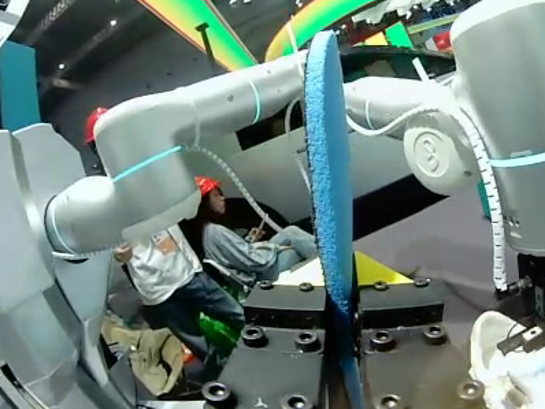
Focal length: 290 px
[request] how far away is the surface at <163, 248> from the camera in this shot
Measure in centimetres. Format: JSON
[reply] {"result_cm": 133.7}
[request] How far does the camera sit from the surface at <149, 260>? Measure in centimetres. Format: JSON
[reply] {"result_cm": 130.1}
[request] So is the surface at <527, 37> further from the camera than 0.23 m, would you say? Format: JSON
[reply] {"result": false}
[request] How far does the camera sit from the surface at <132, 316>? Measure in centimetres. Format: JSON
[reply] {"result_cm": 215.2}
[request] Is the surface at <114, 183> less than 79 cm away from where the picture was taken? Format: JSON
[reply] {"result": true}
